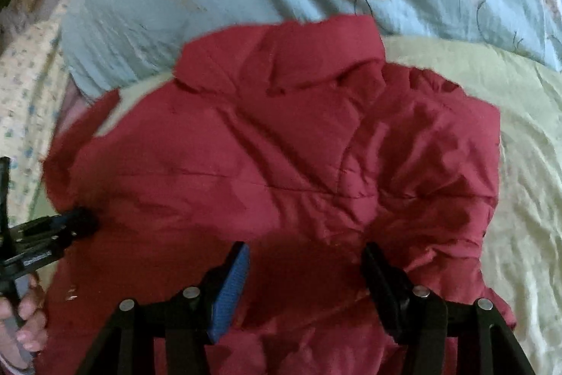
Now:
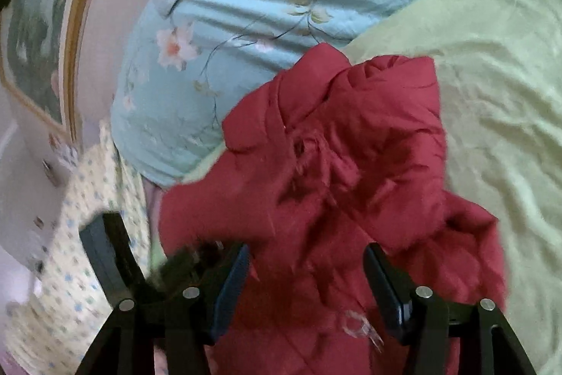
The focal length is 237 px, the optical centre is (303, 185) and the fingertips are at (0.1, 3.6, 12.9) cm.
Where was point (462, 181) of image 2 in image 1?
[482, 264]
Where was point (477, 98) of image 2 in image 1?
[517, 180]
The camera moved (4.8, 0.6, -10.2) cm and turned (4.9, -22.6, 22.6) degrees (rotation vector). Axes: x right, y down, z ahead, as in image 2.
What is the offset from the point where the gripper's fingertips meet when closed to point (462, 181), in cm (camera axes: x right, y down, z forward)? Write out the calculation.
Same point in image 1: (482, 264)
Lens distortion: too large to triangulate
Depth by eye ≈ 16.3 cm
Right of the camera ≈ 13.1 cm
Down from the camera ≈ -0.3 cm
Offset = (right, down, depth) − fingertips = (13.1, -0.3, 16.3) − (0.1, 3.6, 12.9) = (13.0, -3.9, 3.4) cm
If I closed now, would that point be between the fingertips? no
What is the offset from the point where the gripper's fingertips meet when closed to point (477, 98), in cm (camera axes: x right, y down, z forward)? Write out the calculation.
Same point in image 1: (517, 180)
Lens distortion: too large to triangulate
Depth by eye ≈ 16.5 cm
Right of the camera ≈ 16.3 cm
Down from the camera ≈ -8.1 cm
Offset = (right, down, depth) − fingertips = (16.3, -8.1, 16.5) − (0.1, 3.6, 12.9) = (16.2, -11.7, 3.6) cm
If I closed now, would that point be between the fingertips? no
